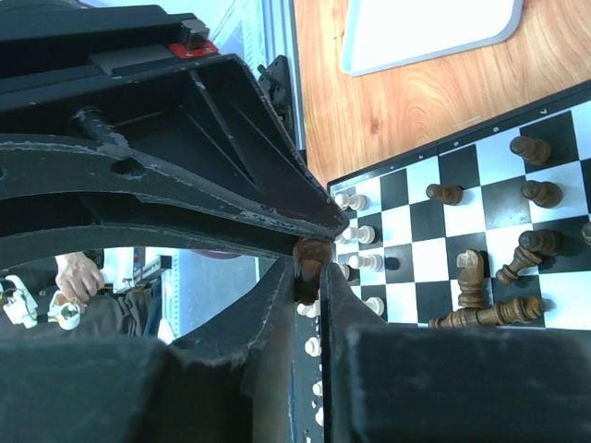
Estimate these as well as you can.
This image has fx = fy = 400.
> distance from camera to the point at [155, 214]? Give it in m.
around 0.146 metres
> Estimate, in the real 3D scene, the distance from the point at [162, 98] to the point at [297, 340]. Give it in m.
around 0.376 metres
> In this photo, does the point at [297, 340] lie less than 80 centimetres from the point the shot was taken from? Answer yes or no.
yes
